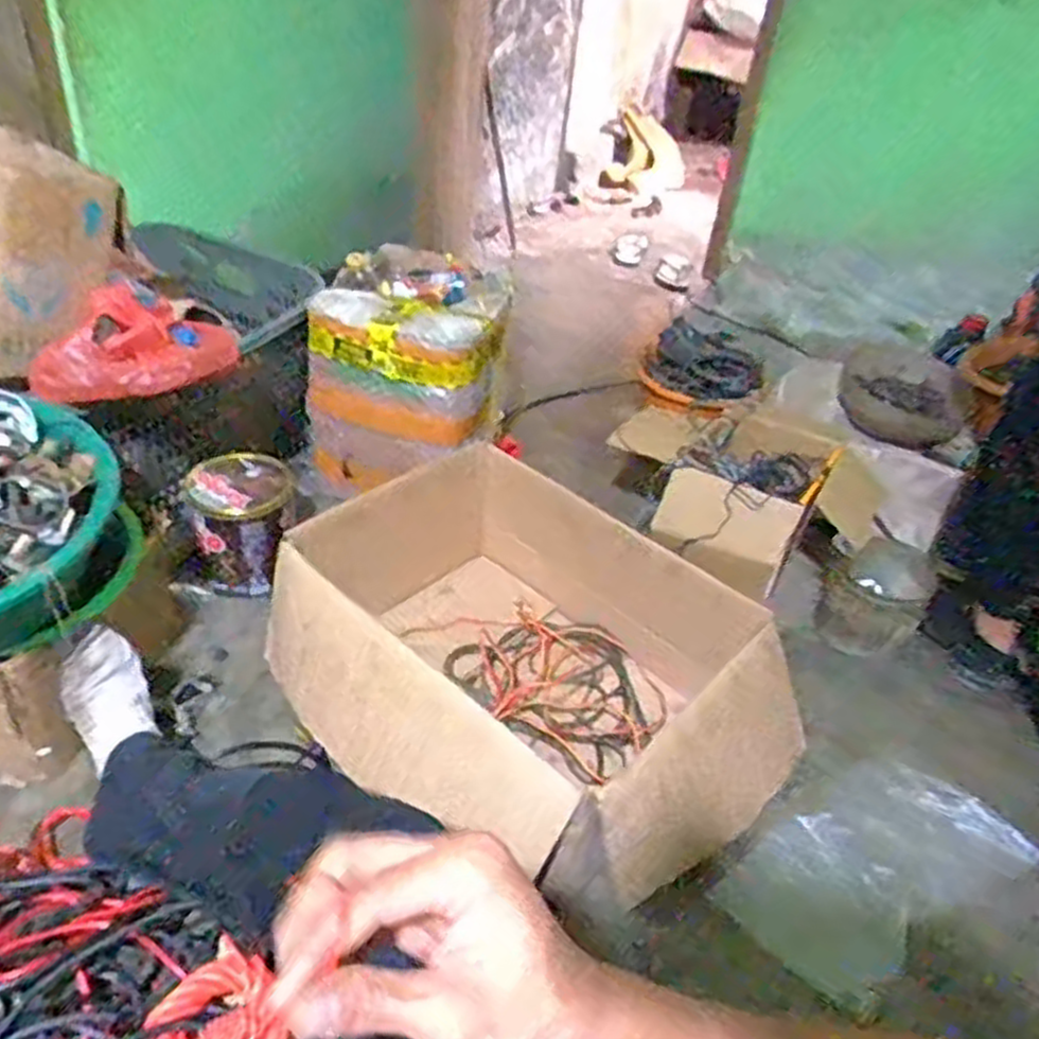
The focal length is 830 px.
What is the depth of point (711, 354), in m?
1.503
